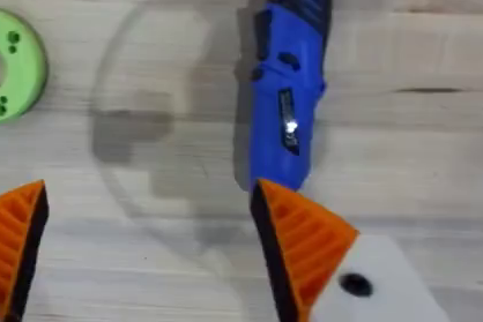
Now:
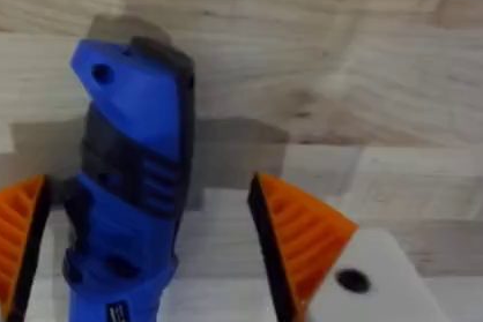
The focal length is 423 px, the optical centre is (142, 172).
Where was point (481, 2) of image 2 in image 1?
out of view
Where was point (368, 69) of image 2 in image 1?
out of view
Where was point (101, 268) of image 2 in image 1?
[294, 67]
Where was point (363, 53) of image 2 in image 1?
out of view
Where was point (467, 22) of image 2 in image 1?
out of view
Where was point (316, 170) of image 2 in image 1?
[421, 33]
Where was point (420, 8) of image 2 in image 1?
out of view
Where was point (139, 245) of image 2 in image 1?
[319, 46]
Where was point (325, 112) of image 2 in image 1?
out of view
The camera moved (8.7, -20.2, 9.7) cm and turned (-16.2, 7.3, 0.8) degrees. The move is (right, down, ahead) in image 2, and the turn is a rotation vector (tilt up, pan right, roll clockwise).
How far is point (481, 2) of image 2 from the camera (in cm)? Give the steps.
In image 1: out of view, so can't triangulate
Depth by eye ≈ 17.4 cm
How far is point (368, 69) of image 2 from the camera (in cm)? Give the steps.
In image 1: out of view, so can't triangulate
Depth by eye ≈ 18.6 cm
